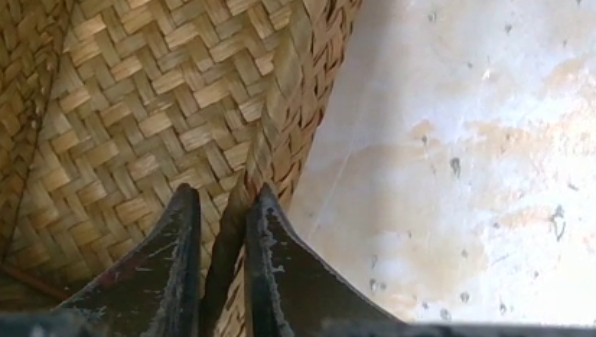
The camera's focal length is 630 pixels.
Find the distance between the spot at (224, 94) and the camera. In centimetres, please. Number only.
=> 18.2
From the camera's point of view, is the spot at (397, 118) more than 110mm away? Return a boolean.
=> True
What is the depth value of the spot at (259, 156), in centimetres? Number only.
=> 12.7
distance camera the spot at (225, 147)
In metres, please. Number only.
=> 0.185
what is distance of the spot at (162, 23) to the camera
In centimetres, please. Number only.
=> 18.2
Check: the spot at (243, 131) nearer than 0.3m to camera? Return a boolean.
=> True
